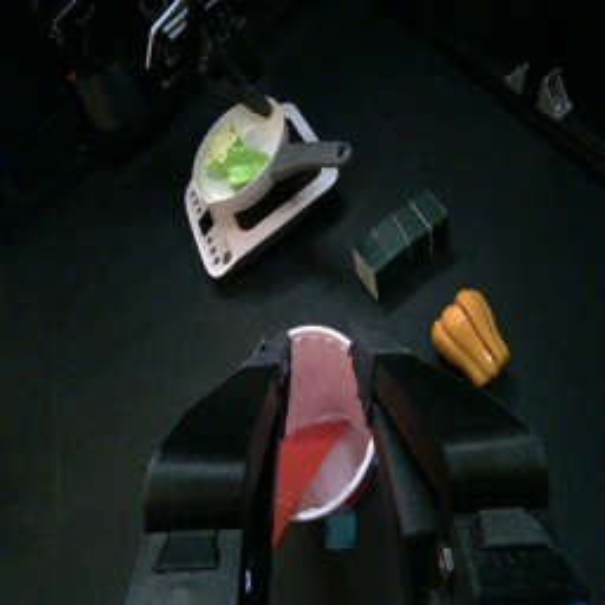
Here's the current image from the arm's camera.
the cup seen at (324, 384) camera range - 11.8 in.
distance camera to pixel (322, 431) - 12.8 in.
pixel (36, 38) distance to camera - 24.5 in.
